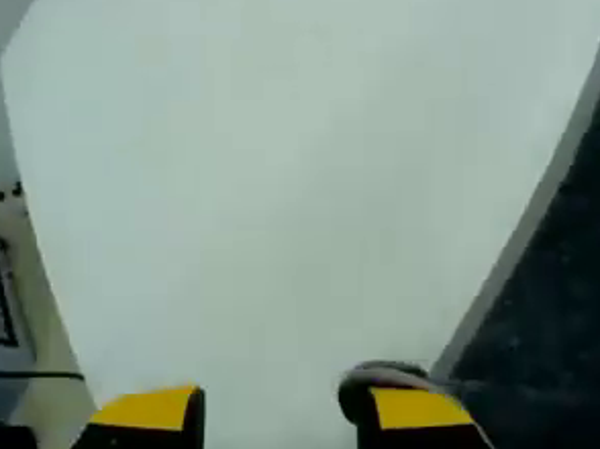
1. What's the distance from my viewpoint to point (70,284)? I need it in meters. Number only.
0.237
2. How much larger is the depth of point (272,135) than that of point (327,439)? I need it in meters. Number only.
0.039
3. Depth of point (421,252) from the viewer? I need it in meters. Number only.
0.140
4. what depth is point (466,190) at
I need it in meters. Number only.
0.136
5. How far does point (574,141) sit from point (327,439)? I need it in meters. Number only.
0.132
